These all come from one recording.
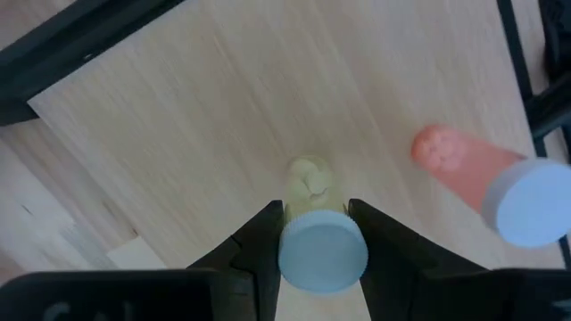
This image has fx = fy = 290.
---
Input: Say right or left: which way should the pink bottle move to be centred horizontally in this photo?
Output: left
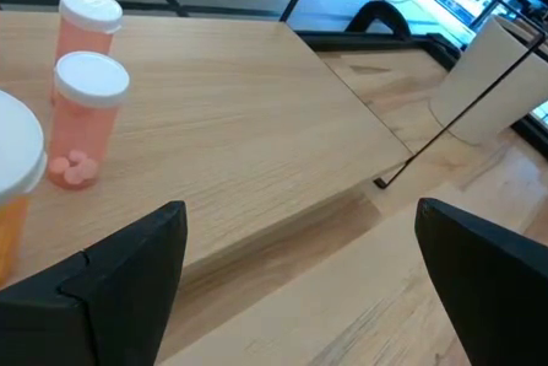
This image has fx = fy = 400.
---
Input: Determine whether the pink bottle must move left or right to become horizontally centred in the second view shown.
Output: right
